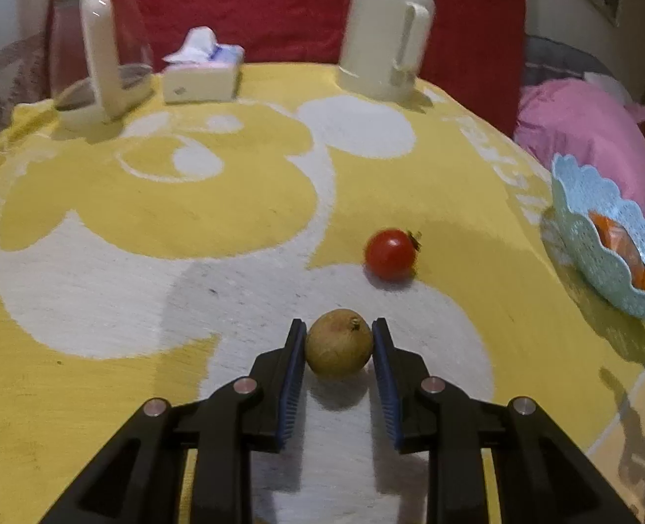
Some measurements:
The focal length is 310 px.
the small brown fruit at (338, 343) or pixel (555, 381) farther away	Pixel (555, 381).
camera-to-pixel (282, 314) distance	0.155 m.
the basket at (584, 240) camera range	0.165 m.
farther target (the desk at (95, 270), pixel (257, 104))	Pixel (257, 104).
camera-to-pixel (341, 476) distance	0.103 m.
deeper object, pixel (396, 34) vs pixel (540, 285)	Pixel (396, 34).
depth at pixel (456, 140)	0.330 m.
